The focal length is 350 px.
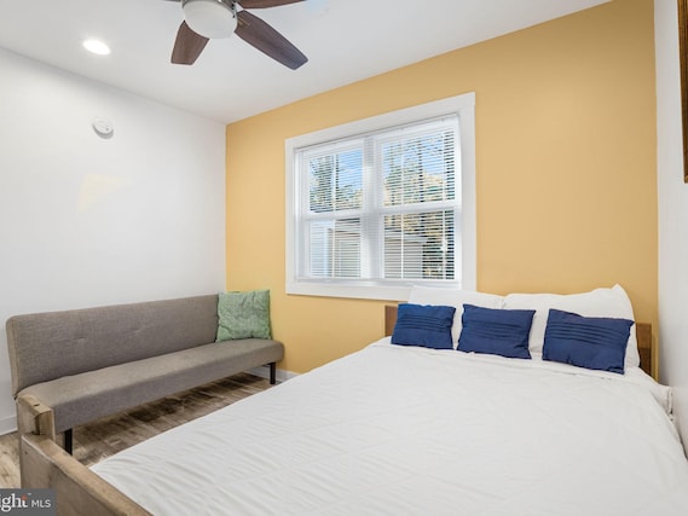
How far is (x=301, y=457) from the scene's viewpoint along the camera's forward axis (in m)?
1.07

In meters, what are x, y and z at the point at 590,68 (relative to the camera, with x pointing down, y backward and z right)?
(-1.21, -2.15, 1.57)

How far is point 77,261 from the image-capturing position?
306 centimetres

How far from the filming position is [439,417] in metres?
1.30

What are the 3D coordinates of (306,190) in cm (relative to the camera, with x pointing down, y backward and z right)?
(-69, -359, -38)

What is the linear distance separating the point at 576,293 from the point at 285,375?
2.74m

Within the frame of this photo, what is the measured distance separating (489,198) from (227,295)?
2.78 meters

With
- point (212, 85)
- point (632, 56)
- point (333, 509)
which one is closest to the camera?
point (333, 509)

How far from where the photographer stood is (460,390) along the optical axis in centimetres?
156

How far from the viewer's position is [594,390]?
1489 mm

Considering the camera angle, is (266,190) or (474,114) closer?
(474,114)

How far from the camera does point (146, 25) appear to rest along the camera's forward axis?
2396mm

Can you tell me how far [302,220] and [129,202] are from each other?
5.31ft

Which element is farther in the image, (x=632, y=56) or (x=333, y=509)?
(x=632, y=56)

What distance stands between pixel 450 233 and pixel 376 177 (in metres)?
0.85

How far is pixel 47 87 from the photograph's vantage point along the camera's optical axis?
291cm

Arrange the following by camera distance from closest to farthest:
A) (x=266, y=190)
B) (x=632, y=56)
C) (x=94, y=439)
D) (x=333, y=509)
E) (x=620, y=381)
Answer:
(x=333, y=509) → (x=620, y=381) → (x=632, y=56) → (x=94, y=439) → (x=266, y=190)

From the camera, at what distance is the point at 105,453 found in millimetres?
2358

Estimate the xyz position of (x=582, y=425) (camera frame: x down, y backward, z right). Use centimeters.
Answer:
(59, -119, 84)

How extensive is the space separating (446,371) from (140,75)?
3390 millimetres

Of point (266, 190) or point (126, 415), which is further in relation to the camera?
point (266, 190)

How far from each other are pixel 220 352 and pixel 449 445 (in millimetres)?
2587

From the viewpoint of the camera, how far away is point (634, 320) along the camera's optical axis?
190cm
